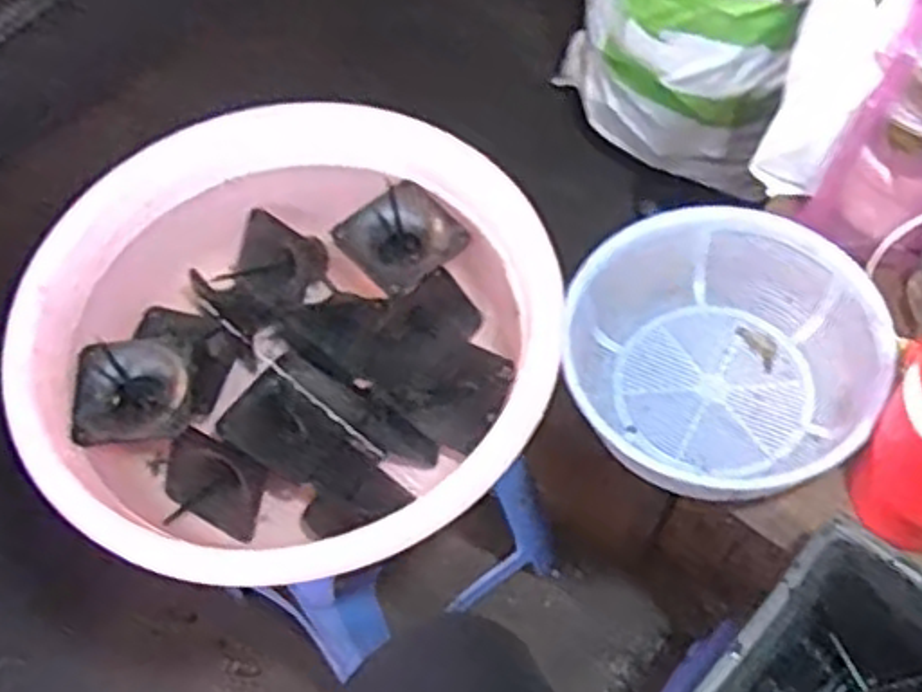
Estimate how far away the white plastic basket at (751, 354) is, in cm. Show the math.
Endpoints: (563, 352), (900, 352)
Actual size ≈ 28.7 cm
Size in pixels = 900 - 563 = 337 px
Focal length ≈ 1010 px
Depth = focal length * actual size / size in pixels = 1010 * 28.7 / 337 = 86.0 cm
